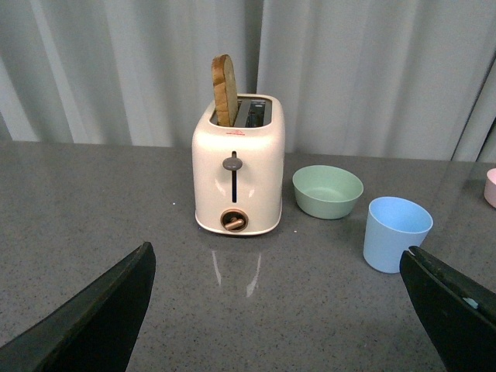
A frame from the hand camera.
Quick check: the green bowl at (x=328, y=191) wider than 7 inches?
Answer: No
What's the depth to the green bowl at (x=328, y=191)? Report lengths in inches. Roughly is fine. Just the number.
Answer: 23
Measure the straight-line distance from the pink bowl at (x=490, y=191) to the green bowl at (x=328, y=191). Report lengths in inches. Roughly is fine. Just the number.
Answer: 12
